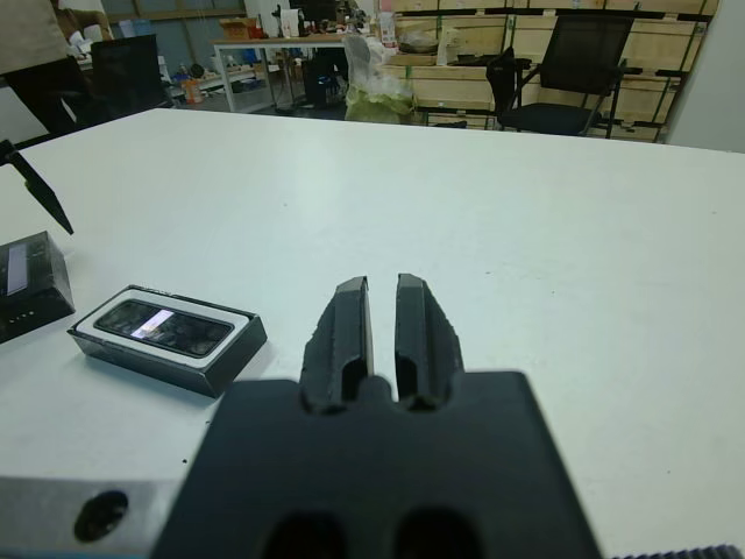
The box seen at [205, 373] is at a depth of 179 mm.
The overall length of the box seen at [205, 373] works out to 108 mm.
